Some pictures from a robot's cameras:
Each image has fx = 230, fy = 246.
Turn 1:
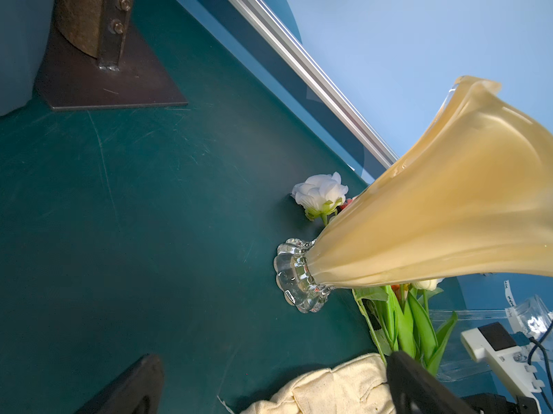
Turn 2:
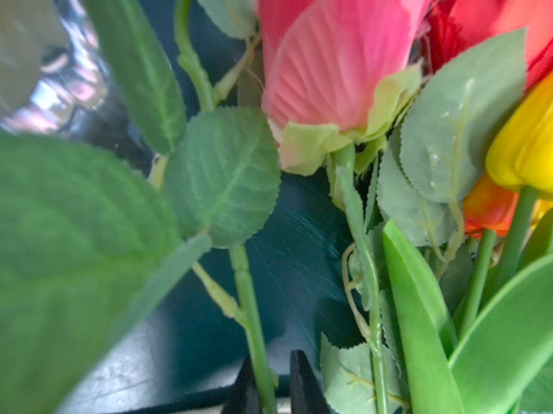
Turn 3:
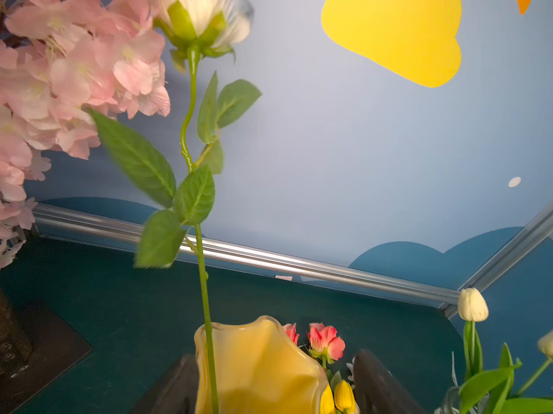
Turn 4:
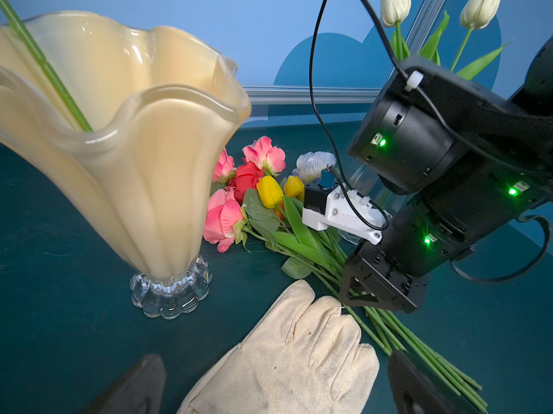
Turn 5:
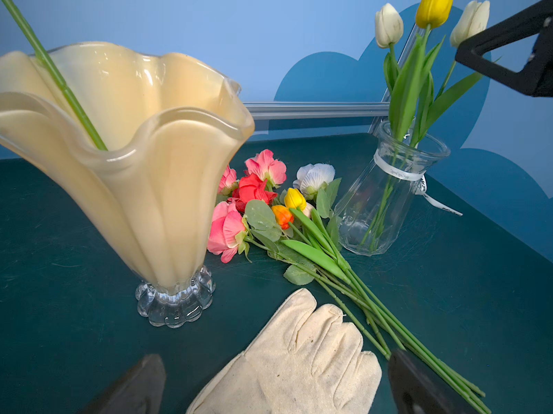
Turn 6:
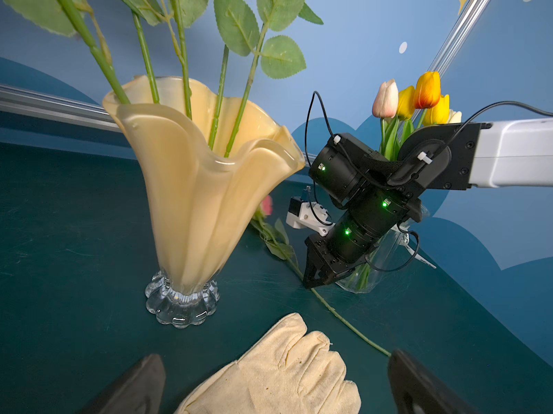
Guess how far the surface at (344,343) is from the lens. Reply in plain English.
About 32.4 centimeters.
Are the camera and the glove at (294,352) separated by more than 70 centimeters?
No.
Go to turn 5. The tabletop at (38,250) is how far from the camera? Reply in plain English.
The depth is 28.6 centimeters.
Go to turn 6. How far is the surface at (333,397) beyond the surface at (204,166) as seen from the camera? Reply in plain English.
Estimated 11.2 centimeters.
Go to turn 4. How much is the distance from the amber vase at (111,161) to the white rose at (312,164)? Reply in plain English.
approx 34.6 centimeters
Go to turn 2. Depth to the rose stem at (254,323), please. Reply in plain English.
That's 8.8 centimeters.
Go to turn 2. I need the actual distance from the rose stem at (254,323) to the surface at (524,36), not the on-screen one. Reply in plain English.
I'd say 12.8 centimeters.
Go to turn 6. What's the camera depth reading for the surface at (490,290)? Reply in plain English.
59.8 centimeters from the camera.
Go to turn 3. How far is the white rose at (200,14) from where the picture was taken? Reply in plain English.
About 15.9 centimeters from the camera.
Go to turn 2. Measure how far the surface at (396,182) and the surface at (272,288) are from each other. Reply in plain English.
About 6.8 centimeters.
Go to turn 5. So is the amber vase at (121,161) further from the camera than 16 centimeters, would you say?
No.
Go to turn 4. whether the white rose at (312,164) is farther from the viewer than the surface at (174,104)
Yes.
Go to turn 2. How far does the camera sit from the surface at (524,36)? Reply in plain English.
About 7.7 centimeters from the camera.
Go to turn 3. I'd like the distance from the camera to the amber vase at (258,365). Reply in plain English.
22.9 centimeters or so.
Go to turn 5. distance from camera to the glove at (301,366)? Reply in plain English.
Roughly 24.3 centimeters.
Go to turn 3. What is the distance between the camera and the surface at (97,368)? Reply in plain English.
Maybe 33.7 centimeters.
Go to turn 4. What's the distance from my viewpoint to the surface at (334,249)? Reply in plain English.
30.6 centimeters or so.
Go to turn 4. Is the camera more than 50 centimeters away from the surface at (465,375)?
No.
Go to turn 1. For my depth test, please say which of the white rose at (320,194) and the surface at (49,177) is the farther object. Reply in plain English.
The white rose at (320,194) is the more distant one.
